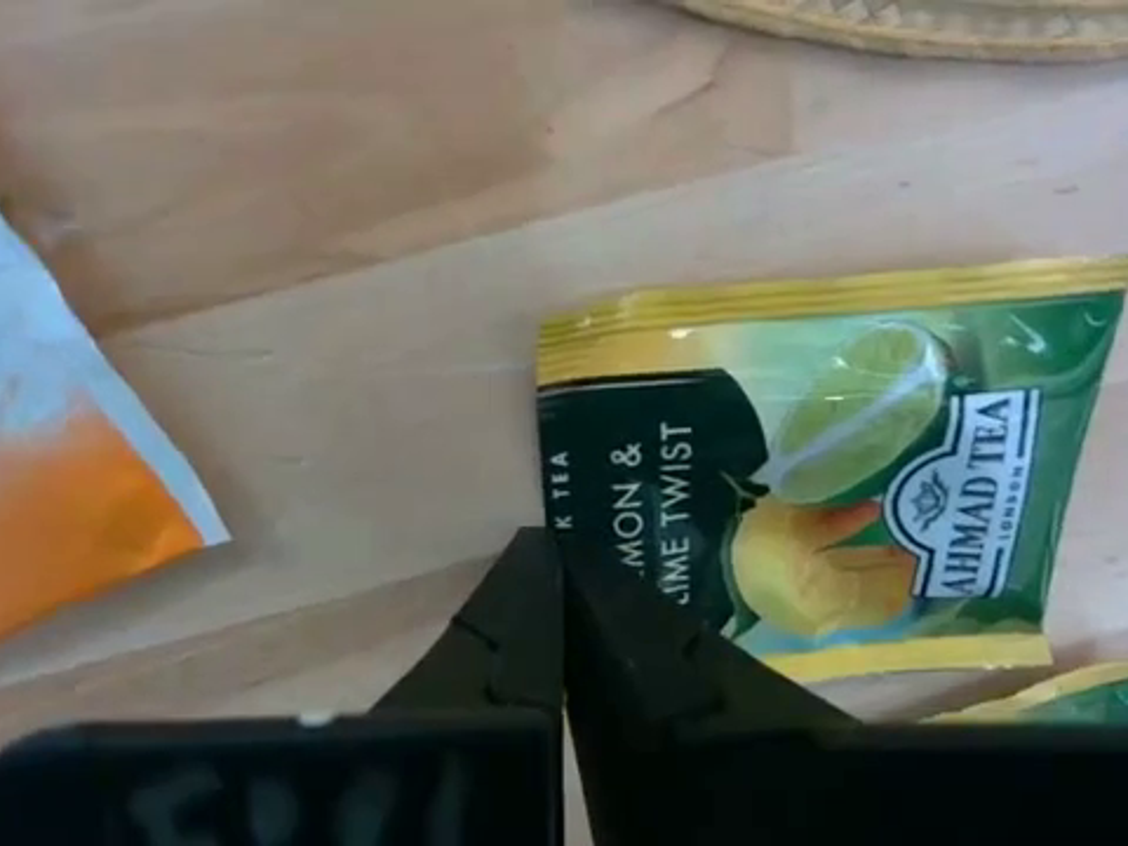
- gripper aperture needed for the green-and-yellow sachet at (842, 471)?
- Approximately 7.5 cm.
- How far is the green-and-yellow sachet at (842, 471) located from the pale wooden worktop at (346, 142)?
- Approximately 7.6 cm.
